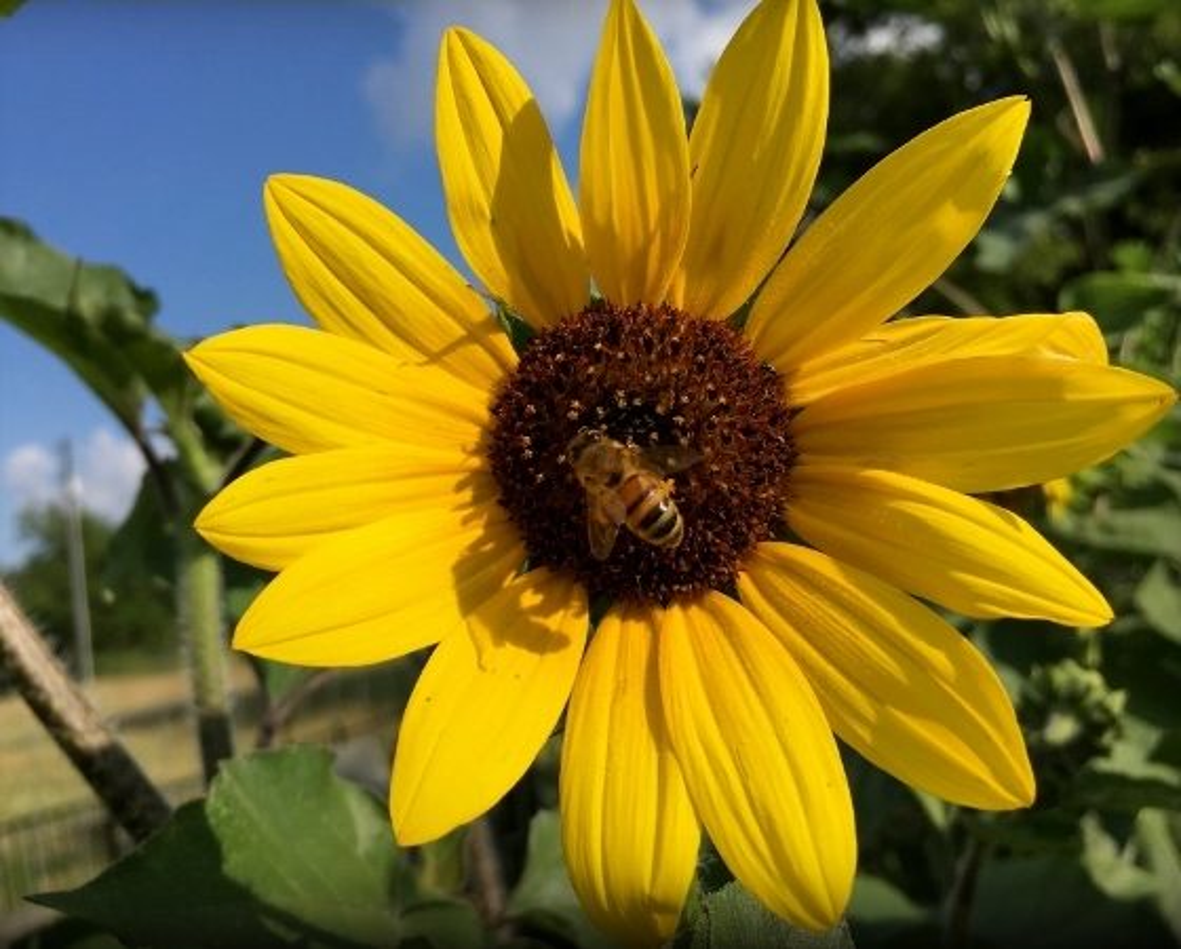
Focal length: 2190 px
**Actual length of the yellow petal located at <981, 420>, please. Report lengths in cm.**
about 3.5 cm

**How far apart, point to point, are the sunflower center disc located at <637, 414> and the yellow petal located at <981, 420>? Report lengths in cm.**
about 4.3 cm

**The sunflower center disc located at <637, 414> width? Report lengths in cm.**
about 2.9 cm

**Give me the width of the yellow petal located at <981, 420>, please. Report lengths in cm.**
about 1.2 cm

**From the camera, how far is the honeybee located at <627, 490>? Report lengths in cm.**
about 21.3 cm

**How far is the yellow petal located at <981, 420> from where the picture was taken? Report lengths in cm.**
about 20.3 cm

